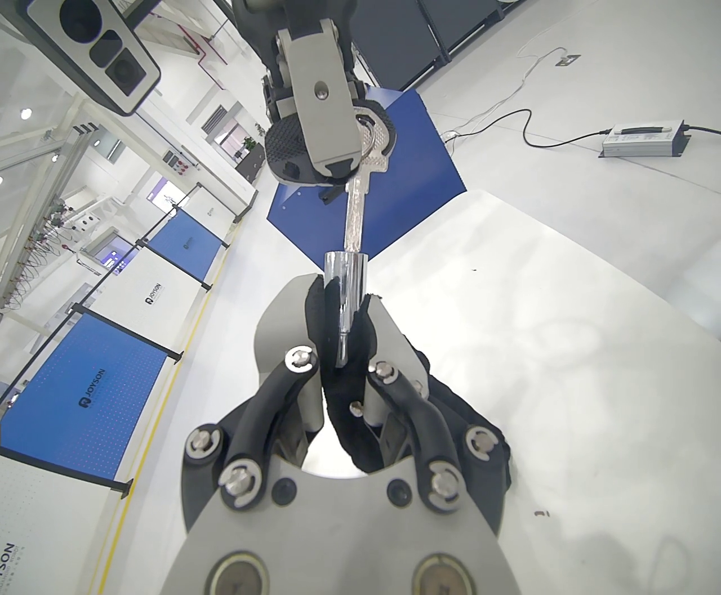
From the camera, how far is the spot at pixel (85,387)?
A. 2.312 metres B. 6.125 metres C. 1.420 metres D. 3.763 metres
A. 2.312 metres
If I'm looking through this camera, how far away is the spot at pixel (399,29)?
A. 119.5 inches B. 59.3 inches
A. 119.5 inches
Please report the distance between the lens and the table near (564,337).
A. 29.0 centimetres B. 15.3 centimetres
A. 29.0 centimetres
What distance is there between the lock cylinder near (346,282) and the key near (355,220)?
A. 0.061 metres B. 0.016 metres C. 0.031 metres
C. 0.031 metres
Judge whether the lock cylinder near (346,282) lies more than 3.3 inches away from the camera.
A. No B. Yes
B. Yes
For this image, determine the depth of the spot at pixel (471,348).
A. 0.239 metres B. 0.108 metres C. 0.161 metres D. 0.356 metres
D. 0.356 metres
